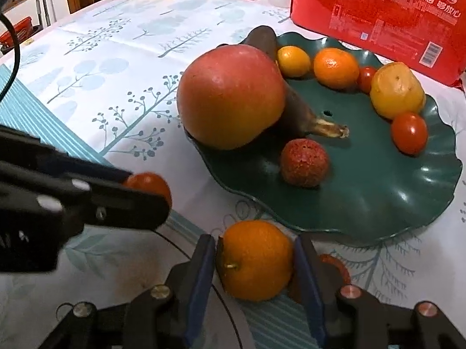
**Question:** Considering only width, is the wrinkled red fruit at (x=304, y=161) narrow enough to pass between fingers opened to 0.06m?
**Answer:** yes

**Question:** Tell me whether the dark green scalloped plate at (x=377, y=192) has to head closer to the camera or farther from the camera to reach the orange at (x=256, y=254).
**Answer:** closer

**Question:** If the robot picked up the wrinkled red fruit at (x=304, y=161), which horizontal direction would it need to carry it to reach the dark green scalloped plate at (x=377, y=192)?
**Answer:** right

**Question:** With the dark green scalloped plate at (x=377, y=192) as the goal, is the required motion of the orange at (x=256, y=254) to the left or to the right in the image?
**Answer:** right

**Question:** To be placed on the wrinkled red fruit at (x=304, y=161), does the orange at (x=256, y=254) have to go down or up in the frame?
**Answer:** up

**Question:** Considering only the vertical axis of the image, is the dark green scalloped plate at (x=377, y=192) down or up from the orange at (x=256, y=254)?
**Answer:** up

